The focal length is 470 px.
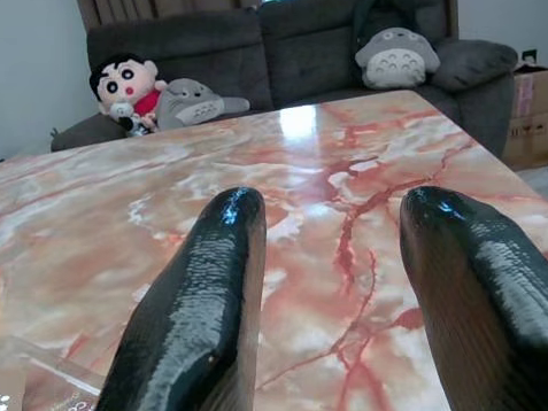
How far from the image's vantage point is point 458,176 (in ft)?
1.311

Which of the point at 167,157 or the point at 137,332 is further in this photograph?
the point at 167,157

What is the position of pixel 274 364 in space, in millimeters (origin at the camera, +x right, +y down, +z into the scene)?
(0, 80, 232)

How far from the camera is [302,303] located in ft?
0.897

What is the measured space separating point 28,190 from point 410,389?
22.43 inches

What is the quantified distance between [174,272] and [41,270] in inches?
14.35

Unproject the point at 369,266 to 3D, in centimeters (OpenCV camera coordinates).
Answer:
(6.0, 3.9, 29.6)

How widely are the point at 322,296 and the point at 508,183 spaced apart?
7.90 inches

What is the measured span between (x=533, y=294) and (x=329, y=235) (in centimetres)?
28.2

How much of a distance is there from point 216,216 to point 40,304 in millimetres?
302

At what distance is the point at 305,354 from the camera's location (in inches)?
9.26

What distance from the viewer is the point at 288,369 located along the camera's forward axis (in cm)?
22.7

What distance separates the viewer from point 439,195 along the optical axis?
87 mm

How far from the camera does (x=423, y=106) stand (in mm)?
623

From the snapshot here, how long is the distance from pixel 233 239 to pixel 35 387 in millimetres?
235

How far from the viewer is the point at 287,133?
619 mm

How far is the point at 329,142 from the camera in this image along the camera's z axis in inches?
21.61

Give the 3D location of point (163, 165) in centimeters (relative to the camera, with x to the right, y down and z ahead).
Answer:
(-14.0, -5.0, 58.7)

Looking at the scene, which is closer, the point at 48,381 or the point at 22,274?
the point at 48,381

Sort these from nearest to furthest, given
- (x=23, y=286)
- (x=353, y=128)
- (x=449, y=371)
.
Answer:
(x=449, y=371) < (x=23, y=286) < (x=353, y=128)

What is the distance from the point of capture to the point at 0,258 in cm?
41.7

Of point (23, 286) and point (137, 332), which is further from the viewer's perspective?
point (23, 286)

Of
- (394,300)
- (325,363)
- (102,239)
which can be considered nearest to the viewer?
(325,363)
